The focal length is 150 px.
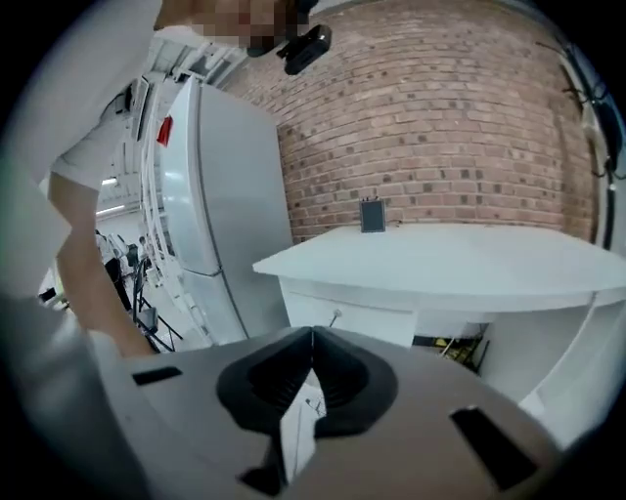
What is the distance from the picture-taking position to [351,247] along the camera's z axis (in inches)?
15.57

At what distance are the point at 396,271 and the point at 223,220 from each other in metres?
0.591

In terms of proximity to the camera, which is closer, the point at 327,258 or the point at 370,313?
the point at 370,313

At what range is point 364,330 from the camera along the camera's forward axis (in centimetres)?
29.3

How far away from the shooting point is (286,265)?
0.323 metres

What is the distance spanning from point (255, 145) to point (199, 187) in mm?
392

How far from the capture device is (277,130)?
811 mm

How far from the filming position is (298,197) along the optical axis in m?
0.902

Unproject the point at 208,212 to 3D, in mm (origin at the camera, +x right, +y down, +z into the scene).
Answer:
(-384, -139, 457)

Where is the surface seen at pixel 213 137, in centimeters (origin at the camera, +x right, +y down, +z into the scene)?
(-39.9, -44.8, 42.6)

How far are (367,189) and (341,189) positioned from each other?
0.451 feet

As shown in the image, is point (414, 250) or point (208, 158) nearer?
point (414, 250)

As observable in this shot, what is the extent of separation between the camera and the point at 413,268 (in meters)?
0.228

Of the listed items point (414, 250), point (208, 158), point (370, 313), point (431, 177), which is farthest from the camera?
point (431, 177)

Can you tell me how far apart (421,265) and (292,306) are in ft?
1.047

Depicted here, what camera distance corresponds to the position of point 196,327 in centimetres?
92.7

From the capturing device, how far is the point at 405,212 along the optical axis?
0.647m

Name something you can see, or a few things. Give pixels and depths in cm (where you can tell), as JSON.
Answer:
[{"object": "brick wall", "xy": [430, 127]}, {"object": "tall white cabinet", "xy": [210, 196], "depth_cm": 45.8}]
